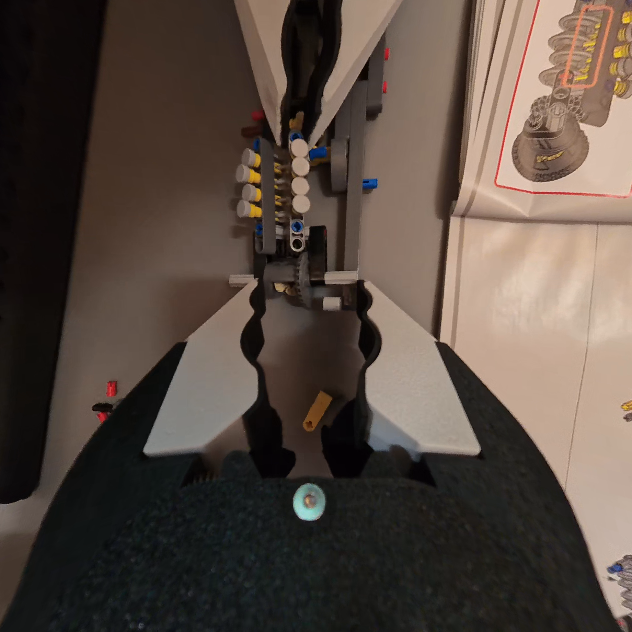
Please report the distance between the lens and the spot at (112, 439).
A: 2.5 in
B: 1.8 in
A
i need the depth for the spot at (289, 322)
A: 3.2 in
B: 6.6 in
B
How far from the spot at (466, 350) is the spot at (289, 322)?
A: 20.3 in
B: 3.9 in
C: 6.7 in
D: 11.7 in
B
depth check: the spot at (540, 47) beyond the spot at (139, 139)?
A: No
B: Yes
A
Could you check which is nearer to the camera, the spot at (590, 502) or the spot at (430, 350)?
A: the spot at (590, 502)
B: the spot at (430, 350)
B
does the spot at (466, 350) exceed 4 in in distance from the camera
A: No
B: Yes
B
